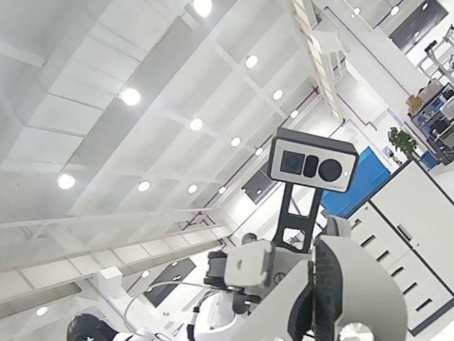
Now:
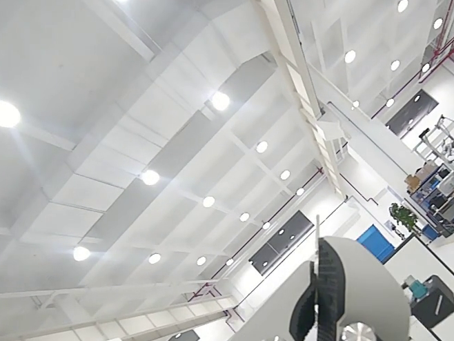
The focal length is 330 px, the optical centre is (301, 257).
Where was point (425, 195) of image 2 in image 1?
[427, 119]
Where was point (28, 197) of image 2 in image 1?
out of view
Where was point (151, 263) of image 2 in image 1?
[140, 191]
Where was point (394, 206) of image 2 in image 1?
[393, 130]
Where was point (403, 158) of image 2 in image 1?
[406, 76]
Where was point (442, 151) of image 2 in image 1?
[449, 68]
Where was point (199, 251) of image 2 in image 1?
[190, 178]
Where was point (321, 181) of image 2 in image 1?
[317, 102]
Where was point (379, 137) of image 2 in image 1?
[381, 50]
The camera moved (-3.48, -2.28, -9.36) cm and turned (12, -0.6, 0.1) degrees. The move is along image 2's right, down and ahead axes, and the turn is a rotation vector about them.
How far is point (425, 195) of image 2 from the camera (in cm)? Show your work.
Same point in image 1: (427, 119)
Lens distortion: small
With the camera's turn undone = (427, 119) rotated by (-12, 0.6, -0.1) degrees = (423, 194)
Shift in x = 423 - 425 = -2 px, too small to triangulate
Depth by eye: about 608.2 cm
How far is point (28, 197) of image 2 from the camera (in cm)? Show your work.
Same point in image 1: out of view, so can't triangulate
Depth by eye: about 309.4 cm
